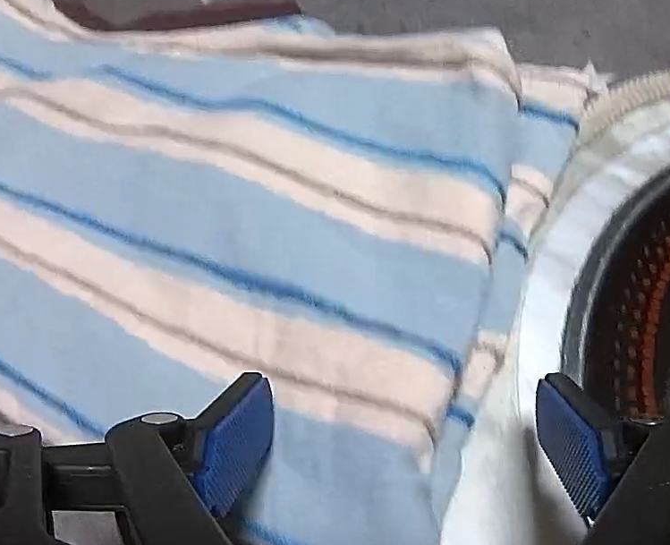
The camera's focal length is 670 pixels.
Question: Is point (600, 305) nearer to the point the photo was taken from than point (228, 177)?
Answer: Yes

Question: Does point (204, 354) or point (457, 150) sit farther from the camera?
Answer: Point (457, 150)

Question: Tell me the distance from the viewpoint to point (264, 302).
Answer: 21.1 centimeters

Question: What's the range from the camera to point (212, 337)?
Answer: 20.6 centimeters

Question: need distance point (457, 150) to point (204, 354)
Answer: 11.6 centimeters

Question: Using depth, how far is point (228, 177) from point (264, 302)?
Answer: 6.0 centimeters

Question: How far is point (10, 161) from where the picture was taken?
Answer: 27.3 centimeters

